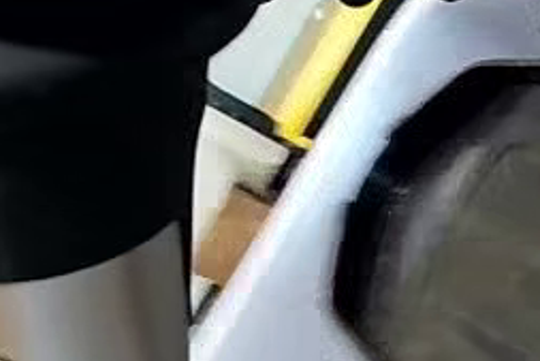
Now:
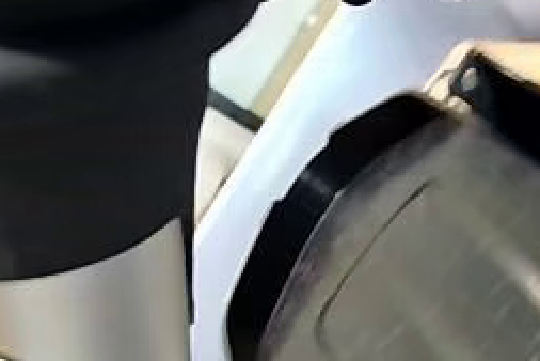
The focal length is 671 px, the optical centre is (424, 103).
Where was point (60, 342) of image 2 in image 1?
on the gripper
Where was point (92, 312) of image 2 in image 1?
on the gripper
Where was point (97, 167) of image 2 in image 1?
on the gripper
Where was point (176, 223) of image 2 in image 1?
on the gripper
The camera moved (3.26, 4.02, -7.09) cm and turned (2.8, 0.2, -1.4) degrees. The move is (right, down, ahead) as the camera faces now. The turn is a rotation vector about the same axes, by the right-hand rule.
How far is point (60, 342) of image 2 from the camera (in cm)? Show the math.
Same point in image 1: it moves with the camera, so can't triangulate
Depth by eye ≈ 7.4 cm
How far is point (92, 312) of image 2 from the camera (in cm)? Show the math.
Same point in image 1: it moves with the camera, so can't triangulate
Depth by eye ≈ 7.3 cm
